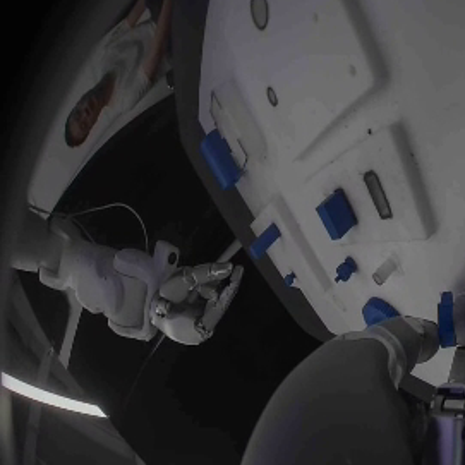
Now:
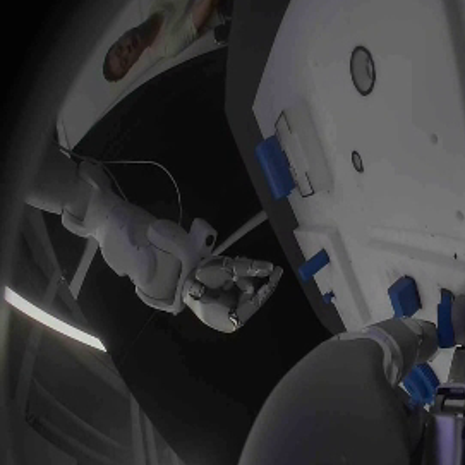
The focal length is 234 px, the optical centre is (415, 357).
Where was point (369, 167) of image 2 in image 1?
[281, 94]
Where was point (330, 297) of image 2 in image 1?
[292, 279]
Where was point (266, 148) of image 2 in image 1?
[209, 142]
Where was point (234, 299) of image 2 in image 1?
[200, 310]
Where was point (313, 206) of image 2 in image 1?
[259, 185]
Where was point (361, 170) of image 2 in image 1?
[276, 103]
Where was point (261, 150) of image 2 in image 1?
[205, 146]
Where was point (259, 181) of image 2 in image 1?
[221, 197]
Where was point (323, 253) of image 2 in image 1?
[273, 227]
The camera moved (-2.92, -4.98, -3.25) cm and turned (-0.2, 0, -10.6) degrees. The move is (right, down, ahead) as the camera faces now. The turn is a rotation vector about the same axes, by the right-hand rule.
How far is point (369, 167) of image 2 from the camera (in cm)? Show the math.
Same point in image 1: (281, 94)
Lens distortion: too large to triangulate
Depth ≈ 12.8 cm
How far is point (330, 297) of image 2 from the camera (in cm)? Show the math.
Same point in image 1: (292, 279)
Lens distortion: too large to triangulate
Depth ≈ 33.3 cm
